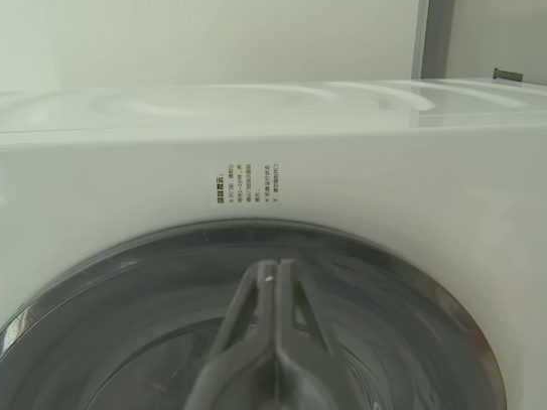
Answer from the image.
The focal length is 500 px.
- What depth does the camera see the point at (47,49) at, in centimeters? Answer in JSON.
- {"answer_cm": 96.6}
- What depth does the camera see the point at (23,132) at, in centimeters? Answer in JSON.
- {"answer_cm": 38.2}
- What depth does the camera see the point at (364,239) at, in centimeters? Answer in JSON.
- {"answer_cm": 39.5}
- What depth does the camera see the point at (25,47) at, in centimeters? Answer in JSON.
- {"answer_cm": 96.1}
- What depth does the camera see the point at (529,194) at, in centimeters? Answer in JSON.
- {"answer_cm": 40.9}
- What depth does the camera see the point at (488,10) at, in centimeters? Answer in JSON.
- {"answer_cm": 92.6}
